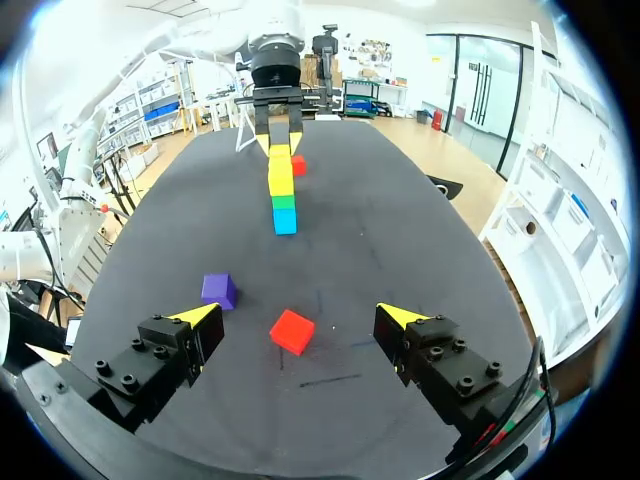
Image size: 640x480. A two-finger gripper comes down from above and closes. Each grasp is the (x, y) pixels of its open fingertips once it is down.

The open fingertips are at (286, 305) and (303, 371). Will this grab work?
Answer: Yes

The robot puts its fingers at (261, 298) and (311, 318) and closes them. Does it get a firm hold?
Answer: No

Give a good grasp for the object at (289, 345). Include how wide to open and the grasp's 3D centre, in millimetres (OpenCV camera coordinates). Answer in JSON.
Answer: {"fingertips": [[271, 324], [317, 349]], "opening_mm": 53, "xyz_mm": [-12, 102, 189]}

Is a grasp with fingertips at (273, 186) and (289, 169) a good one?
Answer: No

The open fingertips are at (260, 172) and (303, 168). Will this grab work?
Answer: Yes

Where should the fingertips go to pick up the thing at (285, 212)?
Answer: [[264, 178], [300, 176]]

